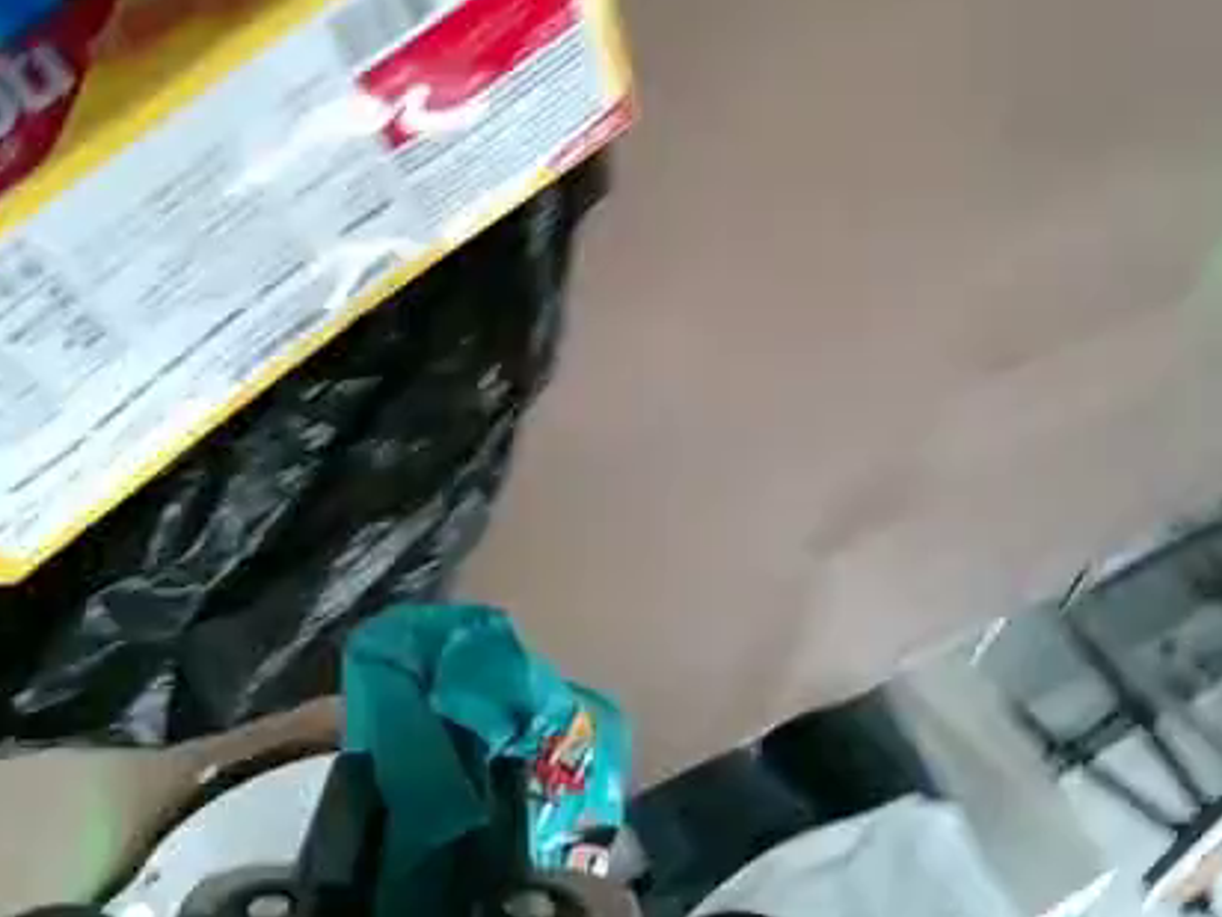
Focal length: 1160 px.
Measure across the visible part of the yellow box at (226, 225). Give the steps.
Real span ≈ 9.9 cm
Opposite edges: (69, 3), (316, 352)
Span in the image = √((316 − 69)² + (352 − 3)²) = 428 px
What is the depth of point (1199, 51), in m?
0.54
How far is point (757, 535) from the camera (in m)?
0.65
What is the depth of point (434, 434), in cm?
36.1
